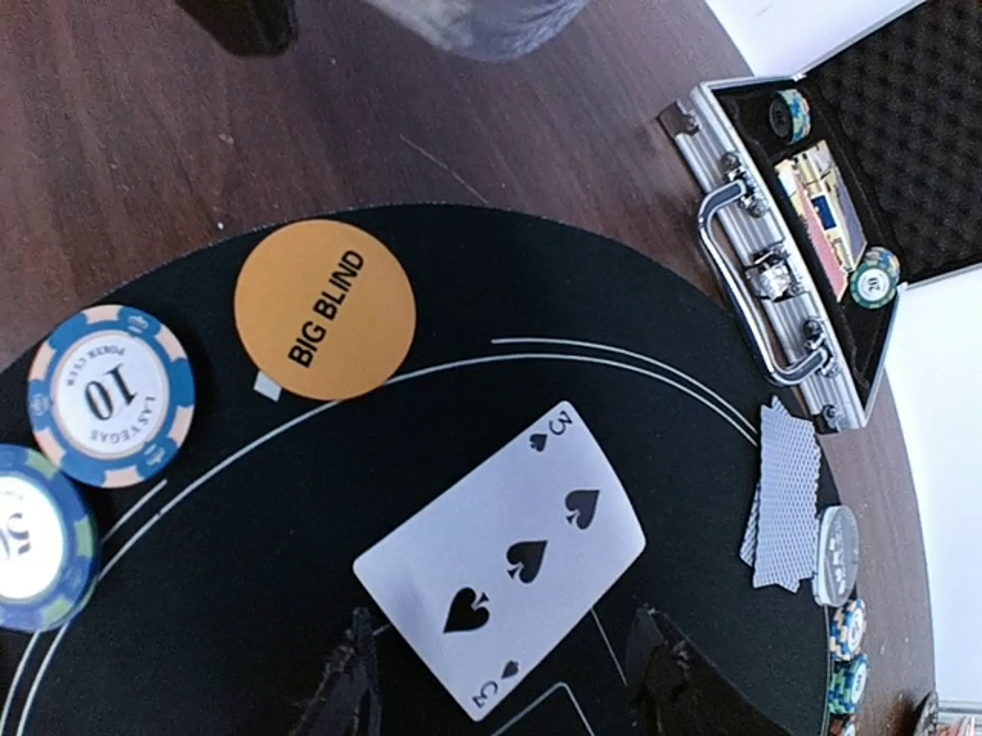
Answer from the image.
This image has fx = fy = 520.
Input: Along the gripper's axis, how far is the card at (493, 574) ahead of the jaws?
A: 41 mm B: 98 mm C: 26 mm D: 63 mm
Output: A
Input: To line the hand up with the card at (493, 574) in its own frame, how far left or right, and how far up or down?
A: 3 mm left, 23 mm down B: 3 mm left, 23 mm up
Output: A
